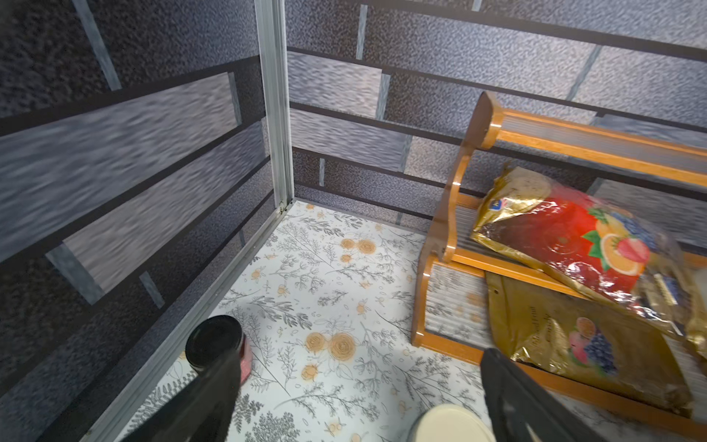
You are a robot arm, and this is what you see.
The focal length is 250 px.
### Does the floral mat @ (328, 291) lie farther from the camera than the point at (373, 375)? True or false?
true

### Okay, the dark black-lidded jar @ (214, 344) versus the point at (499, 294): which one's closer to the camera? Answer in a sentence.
Of the dark black-lidded jar @ (214, 344) and the point at (499, 294), the one in front from the camera's view is the dark black-lidded jar @ (214, 344).

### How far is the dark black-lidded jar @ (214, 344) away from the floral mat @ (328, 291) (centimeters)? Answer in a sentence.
The distance of the dark black-lidded jar @ (214, 344) from the floral mat @ (328, 291) is about 19.4 centimeters.

